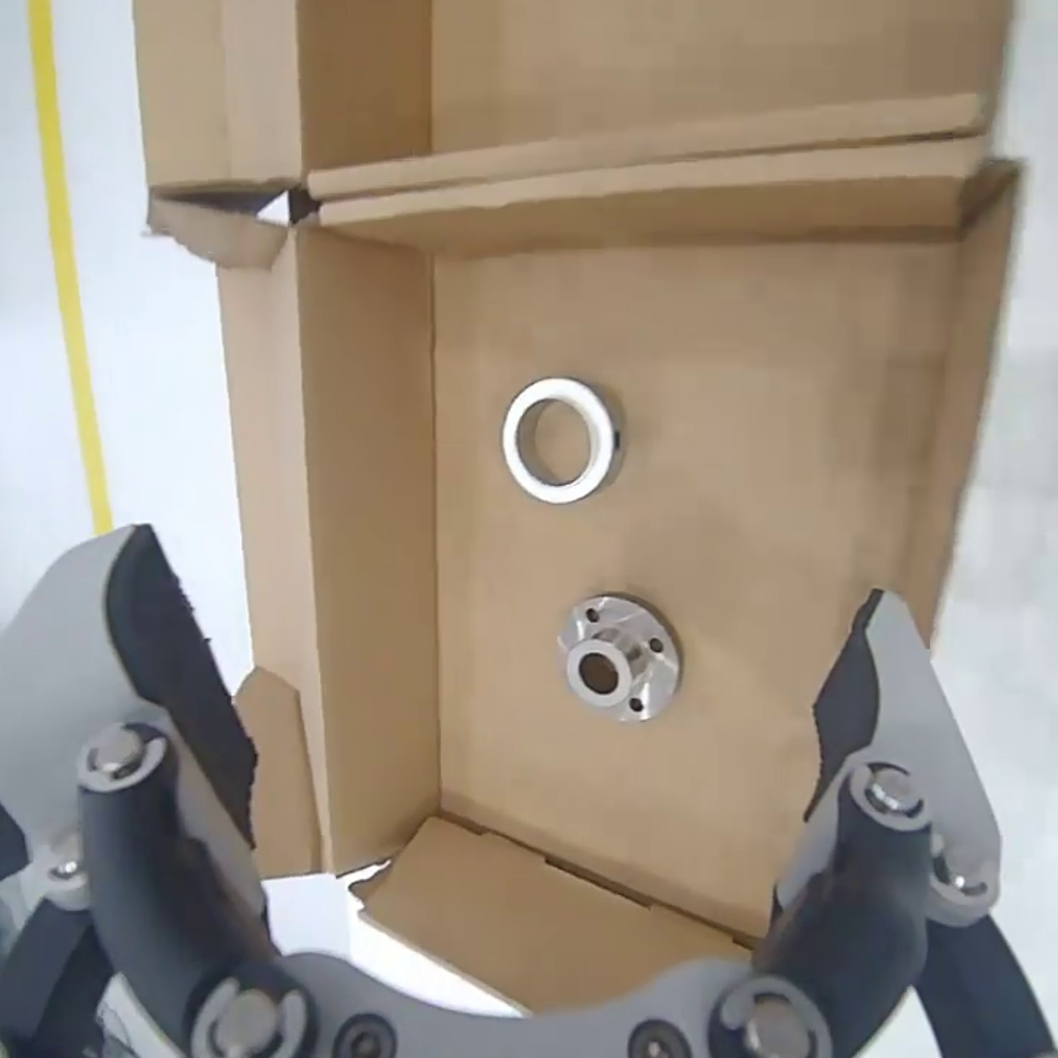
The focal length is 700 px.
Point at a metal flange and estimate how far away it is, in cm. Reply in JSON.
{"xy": [616, 659], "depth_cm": 27.9}
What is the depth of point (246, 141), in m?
0.379
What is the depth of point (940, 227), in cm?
19.9
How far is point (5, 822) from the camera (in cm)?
207.9
